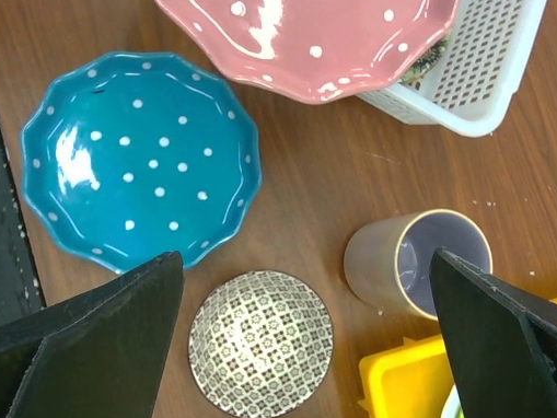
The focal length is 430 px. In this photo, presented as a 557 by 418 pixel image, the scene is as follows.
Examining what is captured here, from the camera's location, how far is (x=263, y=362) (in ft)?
1.123

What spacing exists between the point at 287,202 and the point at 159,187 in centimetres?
12.0

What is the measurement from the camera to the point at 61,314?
3.68 inches

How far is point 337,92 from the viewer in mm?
249

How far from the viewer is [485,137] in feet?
1.575

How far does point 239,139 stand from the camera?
16.06 inches

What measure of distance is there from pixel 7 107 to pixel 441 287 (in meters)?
0.395

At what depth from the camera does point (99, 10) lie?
1.343ft

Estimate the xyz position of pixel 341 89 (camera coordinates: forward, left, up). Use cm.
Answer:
(24.9, -3.7, 7.0)

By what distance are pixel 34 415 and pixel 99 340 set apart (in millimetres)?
22

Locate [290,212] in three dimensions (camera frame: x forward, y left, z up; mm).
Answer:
(423, -12, -4)

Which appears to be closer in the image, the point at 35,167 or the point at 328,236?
the point at 35,167

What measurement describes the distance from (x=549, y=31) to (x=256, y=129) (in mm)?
417

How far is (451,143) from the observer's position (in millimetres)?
470

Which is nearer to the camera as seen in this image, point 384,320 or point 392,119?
point 384,320

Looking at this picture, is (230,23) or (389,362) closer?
(230,23)

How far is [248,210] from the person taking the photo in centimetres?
41.5
